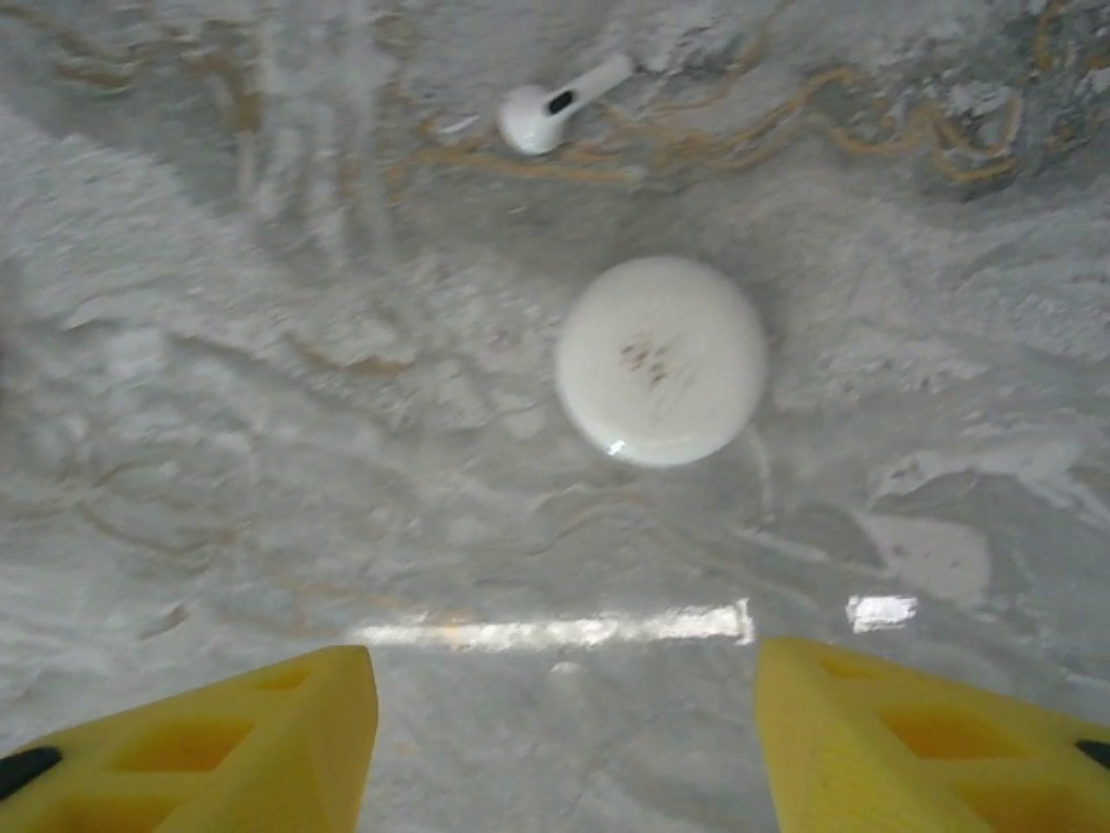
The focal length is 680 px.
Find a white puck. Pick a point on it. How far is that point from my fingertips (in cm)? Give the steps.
Where the fingertips would meet: pixel (564, 673), depth ≈ 9.3 cm
White puck: pixel (661, 363), depth ≈ 15.2 cm
Ahead = object depth - fingertip depth = 15.2 - 9.3 = 5.9 cm
Right of the fingertips ≈ 2.2 cm
Down from the fingertips ≈ -4.7 cm
Straight-line distance = √(ahead² + right² + down²) = √(5.9² + 2.2² + (-4.7)²) = 7.9 cm
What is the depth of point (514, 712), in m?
0.205
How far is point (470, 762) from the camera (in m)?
0.212
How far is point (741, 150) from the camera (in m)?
0.159
